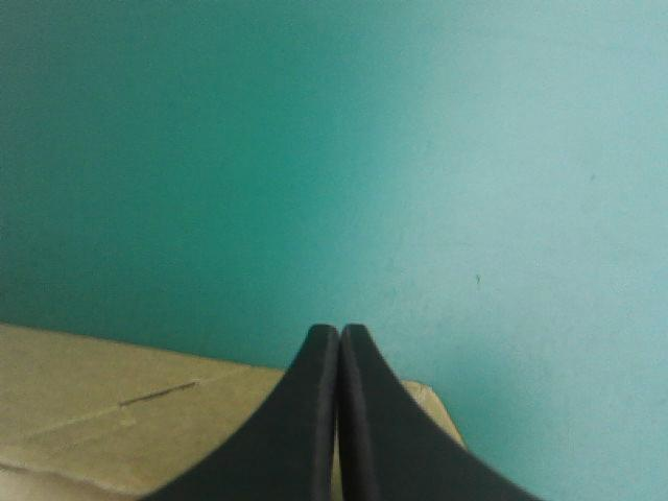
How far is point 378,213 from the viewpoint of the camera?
315mm

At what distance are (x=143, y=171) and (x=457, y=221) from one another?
219mm

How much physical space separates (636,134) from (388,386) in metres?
0.266

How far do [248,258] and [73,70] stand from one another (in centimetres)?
22.0

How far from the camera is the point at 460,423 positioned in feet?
0.908

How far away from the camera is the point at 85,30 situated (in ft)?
1.357

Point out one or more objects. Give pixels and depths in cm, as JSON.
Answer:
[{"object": "teal-green cover", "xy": [438, 157], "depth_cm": 31.4}]

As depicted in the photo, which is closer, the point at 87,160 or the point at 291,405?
the point at 291,405

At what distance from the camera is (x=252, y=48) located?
368 millimetres

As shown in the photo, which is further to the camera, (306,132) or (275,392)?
(306,132)

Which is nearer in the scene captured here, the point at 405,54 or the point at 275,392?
the point at 275,392

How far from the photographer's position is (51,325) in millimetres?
356

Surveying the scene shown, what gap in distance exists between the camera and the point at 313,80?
0.349 meters

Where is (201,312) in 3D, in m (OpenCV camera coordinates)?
(-0.083, 0.055, 0.329)

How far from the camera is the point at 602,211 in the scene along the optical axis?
0.927 ft

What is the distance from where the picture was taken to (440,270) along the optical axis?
0.297 metres

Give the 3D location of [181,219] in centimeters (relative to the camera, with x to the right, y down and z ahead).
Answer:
(-10.2, -0.4, 34.8)

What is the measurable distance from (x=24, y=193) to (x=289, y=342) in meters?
0.238
